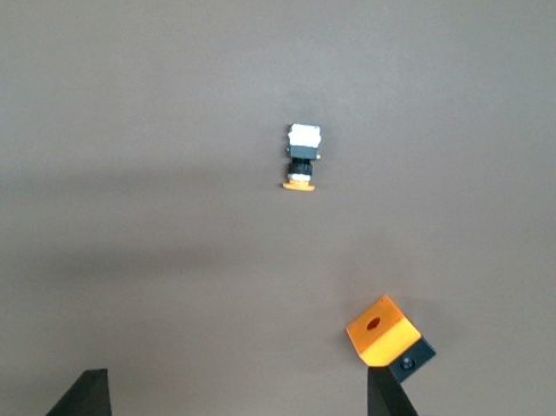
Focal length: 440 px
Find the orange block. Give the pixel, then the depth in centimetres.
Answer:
(x=384, y=331), 53 cm
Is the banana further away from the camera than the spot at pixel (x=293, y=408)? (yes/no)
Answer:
I don't see the banana anywhere in the frame.
